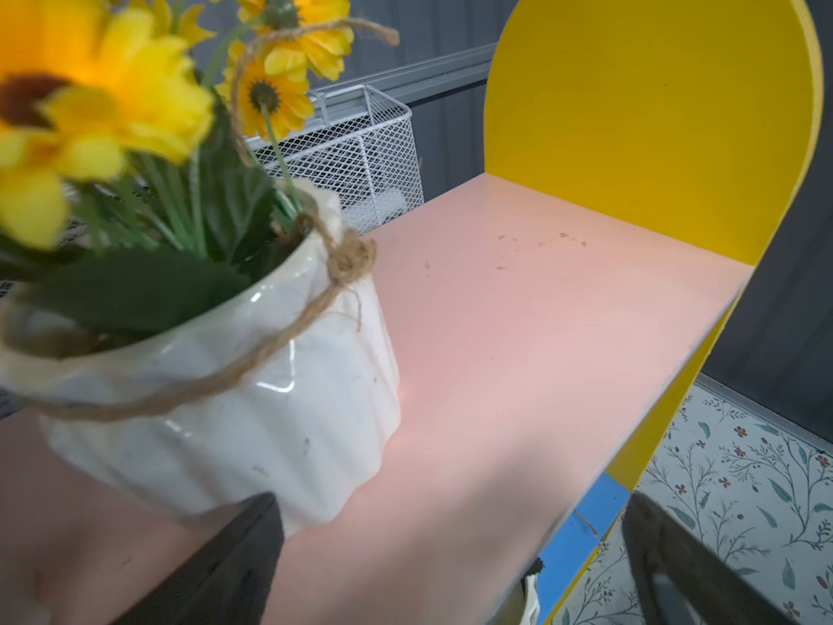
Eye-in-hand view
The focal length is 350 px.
<question>from the fingertips, is the blue board at pixel (573, 543) under 60 centimetres away
[A] No [B] Yes</question>
<answer>B</answer>
<question>from the fingertips, is the sunflower pot at pixel (292, 435) under 10 centimetres away
[A] Yes [B] No</question>
<answer>A</answer>
